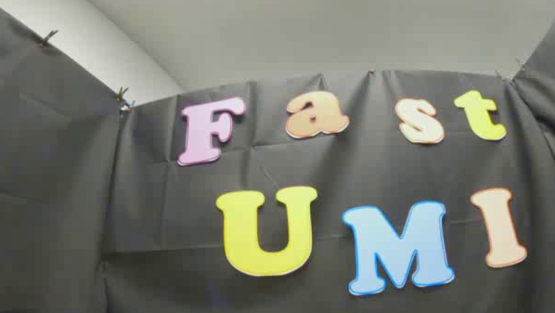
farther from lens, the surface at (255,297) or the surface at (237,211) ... The surface at (237,211)
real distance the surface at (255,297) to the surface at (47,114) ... 122 cm
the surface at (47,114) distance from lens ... 100 cm
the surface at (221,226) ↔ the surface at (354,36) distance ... 250 cm
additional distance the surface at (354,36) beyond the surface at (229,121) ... 129 cm
